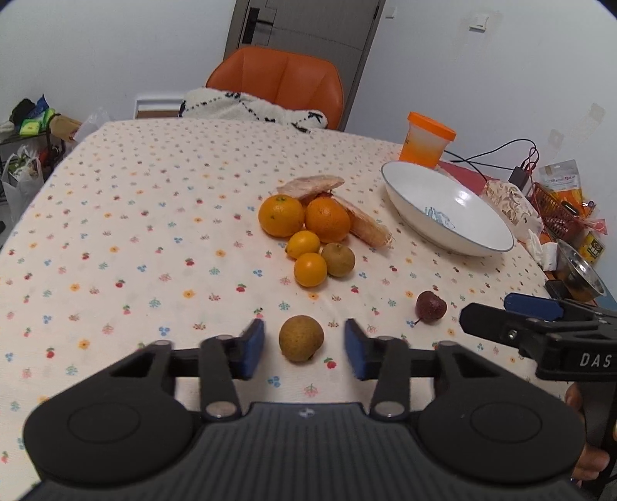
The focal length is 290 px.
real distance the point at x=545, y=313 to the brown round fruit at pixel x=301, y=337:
20 centimetres
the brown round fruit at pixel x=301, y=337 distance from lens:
15 centimetres
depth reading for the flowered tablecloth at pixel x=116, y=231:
20 centimetres
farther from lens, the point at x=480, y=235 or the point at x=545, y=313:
the point at x=480, y=235
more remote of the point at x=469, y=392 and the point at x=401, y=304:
the point at x=401, y=304
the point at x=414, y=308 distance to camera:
22 centimetres
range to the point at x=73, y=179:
24 centimetres
